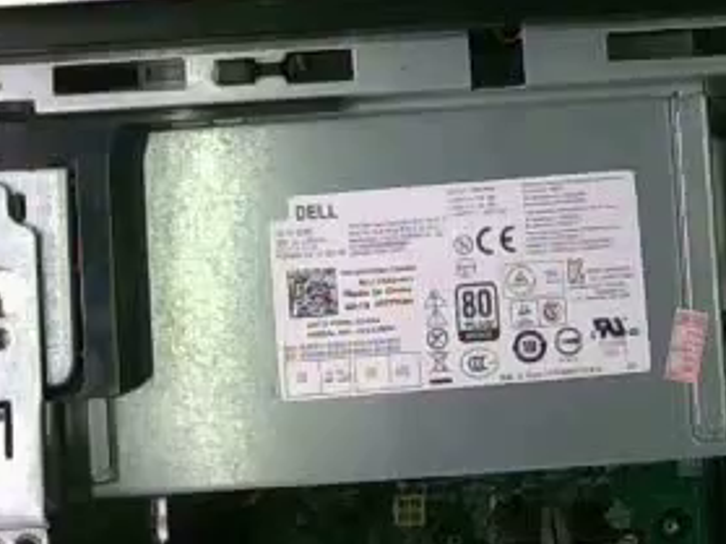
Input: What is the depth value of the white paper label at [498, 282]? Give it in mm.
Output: Around 216 mm.
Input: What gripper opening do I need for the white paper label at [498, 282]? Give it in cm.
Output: 4.2 cm
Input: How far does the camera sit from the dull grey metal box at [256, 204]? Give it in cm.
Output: Its depth is about 21.5 cm.
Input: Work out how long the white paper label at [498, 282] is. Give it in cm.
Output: Best guess, 7.7 cm.
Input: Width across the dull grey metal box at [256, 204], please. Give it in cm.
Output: I'd say 7.8 cm.
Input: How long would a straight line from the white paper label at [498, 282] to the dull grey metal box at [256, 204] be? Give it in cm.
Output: Best guess: 5.3 cm.
